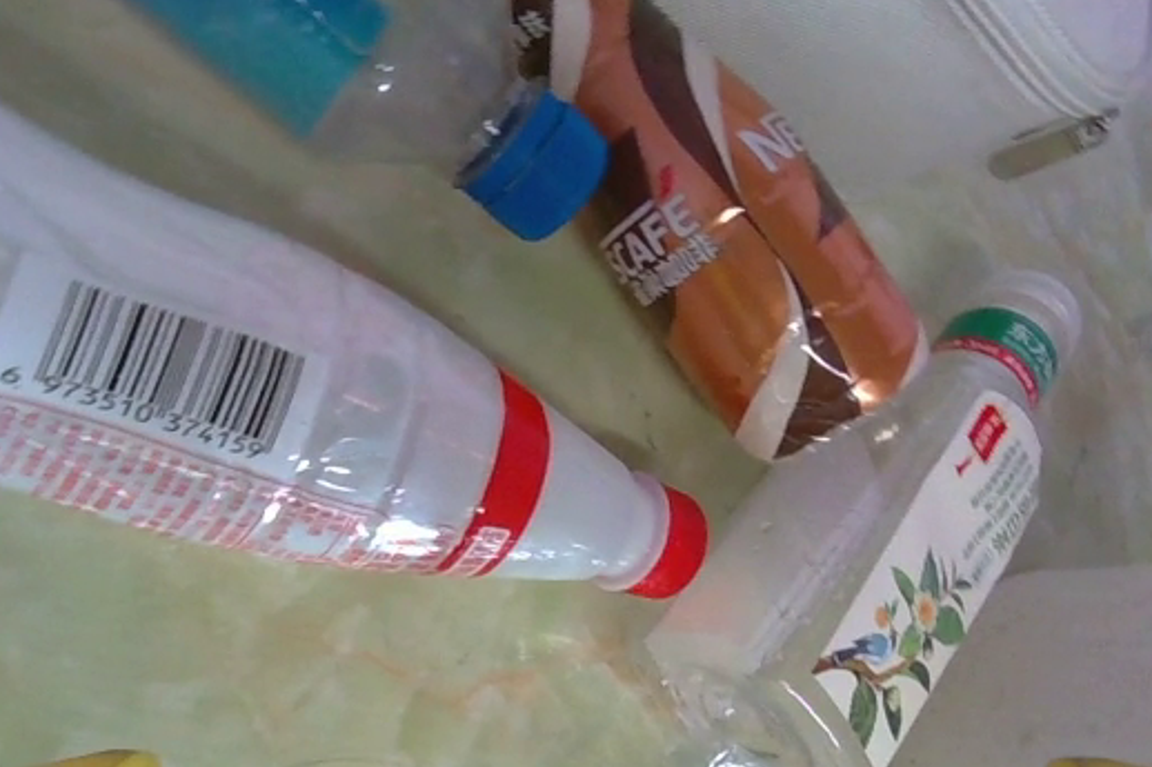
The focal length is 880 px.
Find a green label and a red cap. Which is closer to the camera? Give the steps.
Green label: at (1001, 334), depth ≈ 28.5 cm
Red cap: at (686, 541), depth ≈ 21.9 cm
Compare the depths: 21.9 < 28.5
Closer: red cap
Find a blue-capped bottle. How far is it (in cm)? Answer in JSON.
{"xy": [370, 45], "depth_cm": 20.5}
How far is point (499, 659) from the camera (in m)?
0.22
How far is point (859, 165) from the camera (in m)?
0.28
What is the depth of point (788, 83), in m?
0.26
